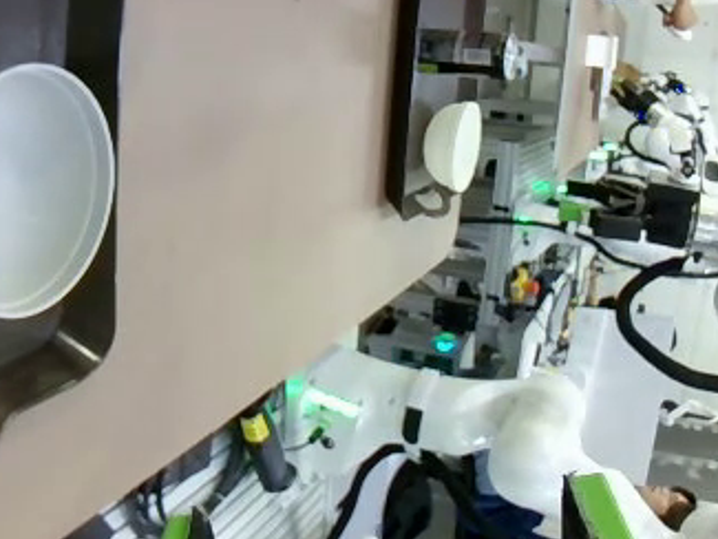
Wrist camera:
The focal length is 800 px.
Q1. Give an estimate of the distance between point (332,520) and point (597,378).
(1) 145.5 centimeters (2) 234.4 centimeters
A1. (1)

Q2. Ranking point (387,290) and point (597,378) by distance from the camera, which comes out farther?
(1) point (387,290) (2) point (597,378)
A2. (2)

Q3. Depth to point (332,520), please.
(1) 513.7 centimeters (2) 264.3 centimeters (3) 136.0 centimeters
A3. (3)

Q4. What is the depth value of point (359,445)?
(1) 114.3 centimeters (2) 241.2 centimeters (3) 54.2 centimeters (4) 508.7 centimeters
A4. (1)

Q5. Who's closer to the camera, point (233,69) or point (111,303)?
(1) point (233,69) (2) point (111,303)
A5. (2)

